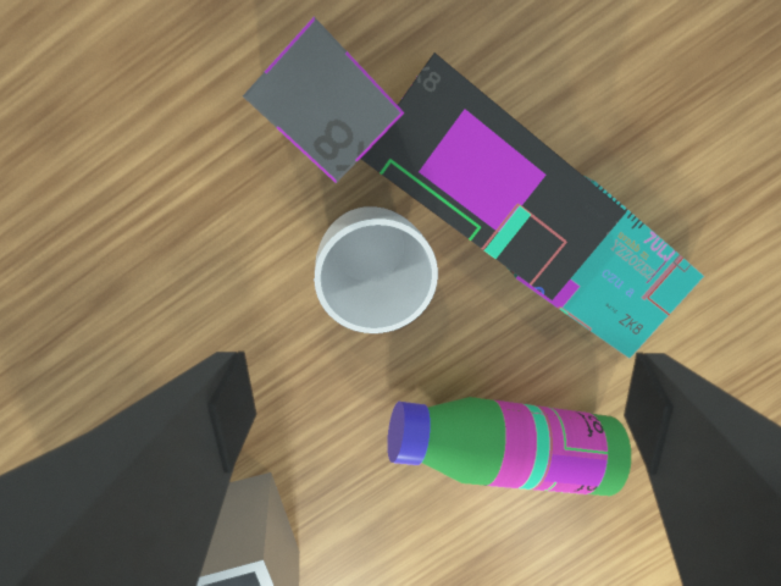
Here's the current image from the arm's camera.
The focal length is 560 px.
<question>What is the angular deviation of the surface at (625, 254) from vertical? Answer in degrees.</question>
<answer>90</answer>
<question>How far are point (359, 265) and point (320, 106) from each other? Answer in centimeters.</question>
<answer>10.1</answer>
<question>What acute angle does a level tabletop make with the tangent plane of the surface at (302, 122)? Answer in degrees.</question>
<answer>0</answer>
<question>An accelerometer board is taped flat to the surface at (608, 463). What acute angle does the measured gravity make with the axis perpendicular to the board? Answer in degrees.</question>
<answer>25</answer>
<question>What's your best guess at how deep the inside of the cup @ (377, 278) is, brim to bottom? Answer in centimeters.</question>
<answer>3.7</answer>
